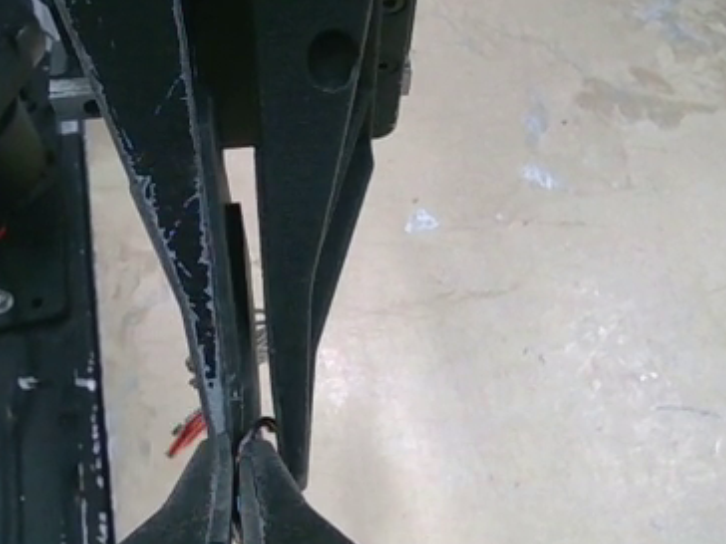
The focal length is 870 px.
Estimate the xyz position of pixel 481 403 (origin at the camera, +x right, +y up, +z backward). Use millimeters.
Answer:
(55, -62, -422)

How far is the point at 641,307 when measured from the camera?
17.57 inches

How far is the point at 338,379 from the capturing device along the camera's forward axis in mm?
429

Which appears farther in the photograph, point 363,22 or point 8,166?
point 8,166

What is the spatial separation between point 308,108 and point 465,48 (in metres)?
0.42

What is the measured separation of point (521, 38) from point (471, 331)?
0.20m

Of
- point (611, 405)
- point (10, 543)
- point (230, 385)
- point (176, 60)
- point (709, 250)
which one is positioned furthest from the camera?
point (709, 250)

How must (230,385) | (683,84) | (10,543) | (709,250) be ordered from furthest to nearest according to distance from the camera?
(683,84)
(709,250)
(10,543)
(230,385)

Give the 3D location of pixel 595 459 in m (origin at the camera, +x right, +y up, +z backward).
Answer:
(0.103, -0.085, -0.407)

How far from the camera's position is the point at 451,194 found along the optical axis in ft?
1.59

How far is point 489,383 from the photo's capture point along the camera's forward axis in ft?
1.40

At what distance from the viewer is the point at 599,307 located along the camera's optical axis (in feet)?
1.47

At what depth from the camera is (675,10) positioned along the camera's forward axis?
54.8 cm

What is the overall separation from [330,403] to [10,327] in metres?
0.17

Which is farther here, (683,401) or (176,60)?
(683,401)

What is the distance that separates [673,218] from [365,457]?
8.10 inches

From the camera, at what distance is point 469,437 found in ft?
1.35

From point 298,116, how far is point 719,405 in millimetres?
342

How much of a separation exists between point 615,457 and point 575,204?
0.456 ft

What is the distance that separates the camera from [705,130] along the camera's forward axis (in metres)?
0.50

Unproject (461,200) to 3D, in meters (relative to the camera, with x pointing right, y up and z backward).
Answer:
(0.052, 0.039, -0.481)

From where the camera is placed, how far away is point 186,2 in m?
0.13

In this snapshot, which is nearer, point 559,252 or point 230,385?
point 230,385
